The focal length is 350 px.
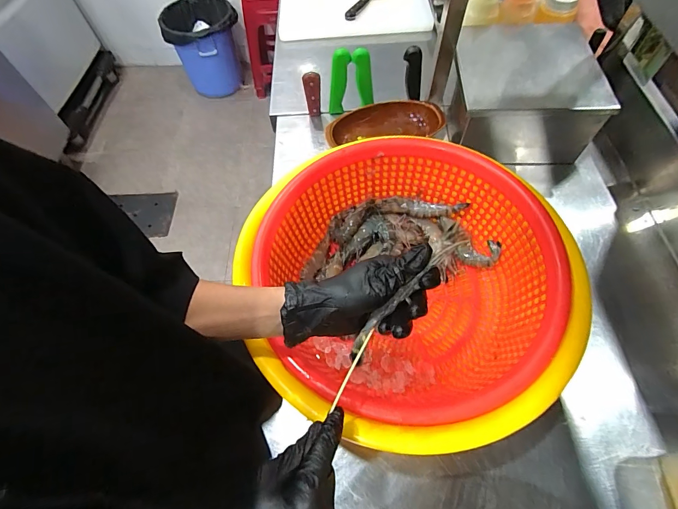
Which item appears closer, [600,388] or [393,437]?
[393,437]

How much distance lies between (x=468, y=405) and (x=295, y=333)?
0.194m

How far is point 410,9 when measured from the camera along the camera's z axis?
3.256ft

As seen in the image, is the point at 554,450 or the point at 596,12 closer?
the point at 554,450

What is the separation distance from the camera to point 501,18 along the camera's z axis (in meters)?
0.702

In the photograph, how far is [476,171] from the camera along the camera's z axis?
0.515m

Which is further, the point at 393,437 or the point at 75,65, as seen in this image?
the point at 75,65

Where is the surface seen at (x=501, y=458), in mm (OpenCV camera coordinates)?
(202, 254, 434)

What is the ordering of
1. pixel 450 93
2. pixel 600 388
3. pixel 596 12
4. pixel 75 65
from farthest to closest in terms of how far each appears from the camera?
pixel 75 65
pixel 596 12
pixel 450 93
pixel 600 388

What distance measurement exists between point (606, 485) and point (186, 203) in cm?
185.3

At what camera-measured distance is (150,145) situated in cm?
190.0

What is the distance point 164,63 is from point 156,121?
0.460m

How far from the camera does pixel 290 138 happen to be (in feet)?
2.424

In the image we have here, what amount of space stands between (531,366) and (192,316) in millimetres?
351

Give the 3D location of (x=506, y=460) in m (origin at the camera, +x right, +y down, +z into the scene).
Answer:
(0.207, 0.255, 0.432)

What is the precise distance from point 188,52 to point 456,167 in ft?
5.891

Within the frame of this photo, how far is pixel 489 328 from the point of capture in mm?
513

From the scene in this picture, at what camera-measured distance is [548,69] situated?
622 mm

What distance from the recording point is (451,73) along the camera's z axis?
697 millimetres

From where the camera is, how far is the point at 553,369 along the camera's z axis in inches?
14.42

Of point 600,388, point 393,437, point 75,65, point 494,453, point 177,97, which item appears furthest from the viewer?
point 177,97

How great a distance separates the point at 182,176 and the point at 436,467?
1.765 m

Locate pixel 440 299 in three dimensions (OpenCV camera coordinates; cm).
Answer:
(15.4, 6.9, 53.8)
